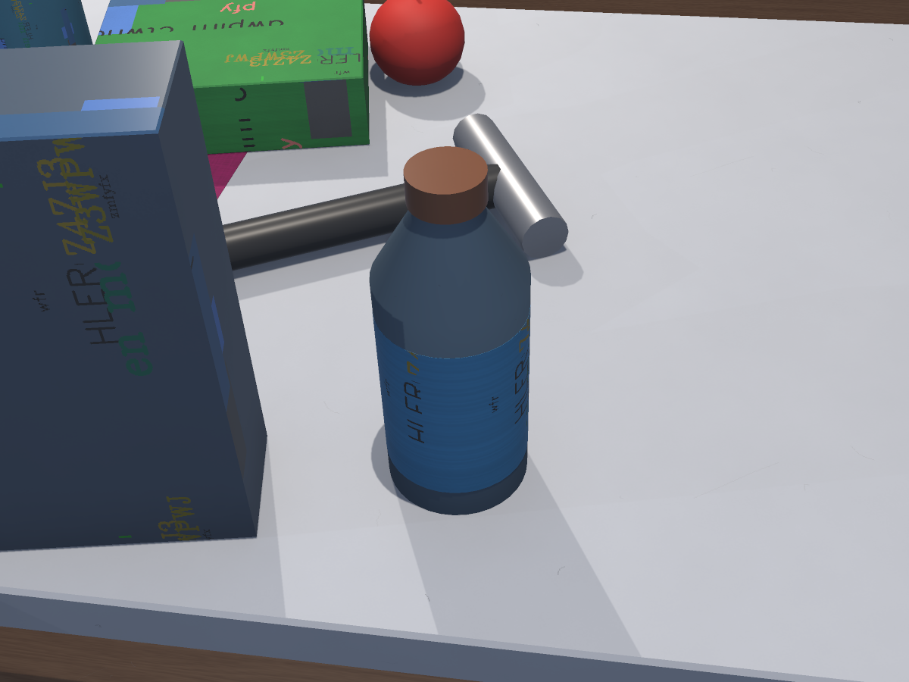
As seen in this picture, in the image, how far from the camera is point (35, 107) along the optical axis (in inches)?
13.94

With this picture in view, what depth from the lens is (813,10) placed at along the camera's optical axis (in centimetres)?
221.7

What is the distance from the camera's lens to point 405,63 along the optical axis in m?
0.715

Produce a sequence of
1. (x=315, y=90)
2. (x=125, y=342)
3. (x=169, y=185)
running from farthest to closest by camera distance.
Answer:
(x=315, y=90) > (x=125, y=342) > (x=169, y=185)

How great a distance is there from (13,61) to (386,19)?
1.208 feet

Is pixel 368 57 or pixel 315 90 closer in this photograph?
pixel 315 90

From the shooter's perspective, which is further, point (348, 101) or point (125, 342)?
point (348, 101)

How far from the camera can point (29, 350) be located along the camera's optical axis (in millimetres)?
400

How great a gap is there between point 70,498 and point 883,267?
0.419m

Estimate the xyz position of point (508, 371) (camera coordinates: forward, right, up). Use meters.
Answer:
(0.438, 0.021, -0.012)

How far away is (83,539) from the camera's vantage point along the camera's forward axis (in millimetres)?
474

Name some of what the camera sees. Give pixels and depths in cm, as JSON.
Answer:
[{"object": "bottle", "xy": [452, 340], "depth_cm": 41.5}]

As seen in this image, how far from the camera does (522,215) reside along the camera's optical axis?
0.601 meters

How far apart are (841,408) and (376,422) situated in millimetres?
215

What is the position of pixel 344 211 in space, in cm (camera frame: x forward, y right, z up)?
(60.7, -5.9, 7.0)

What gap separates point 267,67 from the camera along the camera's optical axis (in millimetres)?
676

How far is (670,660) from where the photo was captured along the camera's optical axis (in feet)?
1.412

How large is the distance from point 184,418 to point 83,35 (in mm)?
370
